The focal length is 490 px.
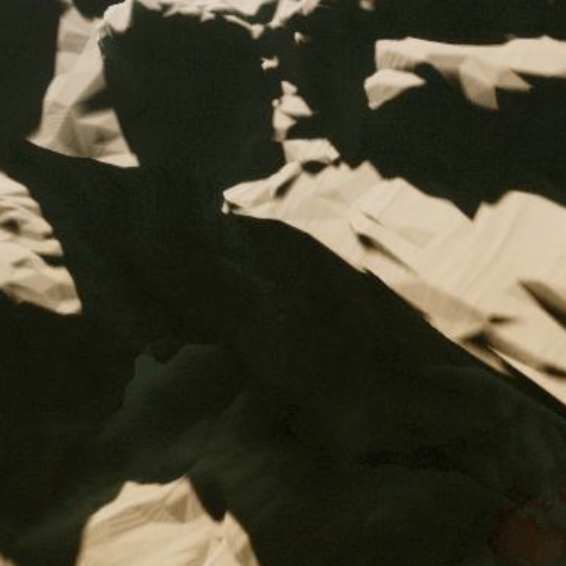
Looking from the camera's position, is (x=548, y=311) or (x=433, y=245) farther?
(x=433, y=245)

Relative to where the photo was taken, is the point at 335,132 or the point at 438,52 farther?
the point at 335,132

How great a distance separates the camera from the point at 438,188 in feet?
36.7

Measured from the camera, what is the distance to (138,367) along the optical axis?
59.0 m

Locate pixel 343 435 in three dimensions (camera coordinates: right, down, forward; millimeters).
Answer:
(1731, 4326, 13297)

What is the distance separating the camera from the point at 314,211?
1338cm

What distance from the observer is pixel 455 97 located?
11022 mm

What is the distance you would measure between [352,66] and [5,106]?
13041mm

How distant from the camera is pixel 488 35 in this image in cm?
1112

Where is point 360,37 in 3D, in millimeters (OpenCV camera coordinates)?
(2188, -6420, 13913)

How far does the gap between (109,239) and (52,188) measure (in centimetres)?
234

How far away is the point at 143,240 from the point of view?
18.7m

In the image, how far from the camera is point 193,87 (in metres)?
18.5

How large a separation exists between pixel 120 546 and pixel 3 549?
2.62 metres

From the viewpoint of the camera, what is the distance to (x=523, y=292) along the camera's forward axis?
8.25 metres

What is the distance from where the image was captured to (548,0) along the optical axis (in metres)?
10.4

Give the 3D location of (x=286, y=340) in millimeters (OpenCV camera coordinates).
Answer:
(212, 2009, 16642)

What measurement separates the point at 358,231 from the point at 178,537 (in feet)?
30.9

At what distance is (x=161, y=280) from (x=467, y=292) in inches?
526

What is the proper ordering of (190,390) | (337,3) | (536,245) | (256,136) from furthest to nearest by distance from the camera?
(190,390), (256,136), (337,3), (536,245)

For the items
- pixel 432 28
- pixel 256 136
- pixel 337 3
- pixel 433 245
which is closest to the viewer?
pixel 433 245

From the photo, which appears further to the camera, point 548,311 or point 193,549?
point 193,549

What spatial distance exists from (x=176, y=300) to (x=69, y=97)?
7720mm
